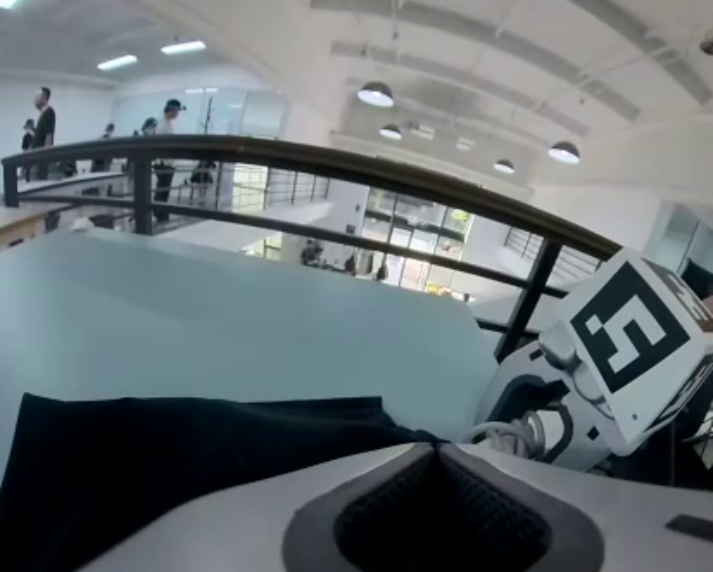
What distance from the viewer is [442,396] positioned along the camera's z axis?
11.08 inches

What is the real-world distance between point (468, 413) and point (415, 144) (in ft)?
22.908

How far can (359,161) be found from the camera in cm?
69.2

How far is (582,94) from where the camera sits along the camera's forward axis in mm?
2873

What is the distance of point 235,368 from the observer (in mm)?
283

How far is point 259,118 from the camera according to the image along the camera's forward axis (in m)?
4.856

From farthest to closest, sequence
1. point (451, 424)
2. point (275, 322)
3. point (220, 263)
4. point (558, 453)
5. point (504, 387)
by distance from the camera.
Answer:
1. point (220, 263)
2. point (275, 322)
3. point (451, 424)
4. point (504, 387)
5. point (558, 453)

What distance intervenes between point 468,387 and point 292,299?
1.026 feet

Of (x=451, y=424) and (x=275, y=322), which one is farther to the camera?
(x=275, y=322)

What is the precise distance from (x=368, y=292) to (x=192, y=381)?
354 mm

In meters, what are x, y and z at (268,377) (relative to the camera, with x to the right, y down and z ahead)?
(-0.098, 0.096, 0.278)

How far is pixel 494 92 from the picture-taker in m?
4.063

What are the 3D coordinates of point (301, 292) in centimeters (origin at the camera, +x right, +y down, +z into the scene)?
(-10.0, 1.2, 48.5)

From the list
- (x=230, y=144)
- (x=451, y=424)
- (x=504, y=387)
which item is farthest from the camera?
(x=230, y=144)

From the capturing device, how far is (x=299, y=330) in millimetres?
371

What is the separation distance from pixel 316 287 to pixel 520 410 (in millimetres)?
412

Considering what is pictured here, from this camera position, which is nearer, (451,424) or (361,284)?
(451,424)

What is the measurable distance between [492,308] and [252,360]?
2.440 meters

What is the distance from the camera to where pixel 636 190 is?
2.724 meters

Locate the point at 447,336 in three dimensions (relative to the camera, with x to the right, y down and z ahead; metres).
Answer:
(0.154, 0.085, 0.421)

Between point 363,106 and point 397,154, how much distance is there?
4.719 feet

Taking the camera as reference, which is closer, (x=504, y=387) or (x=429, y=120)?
(x=504, y=387)

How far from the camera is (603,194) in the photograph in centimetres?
344.0
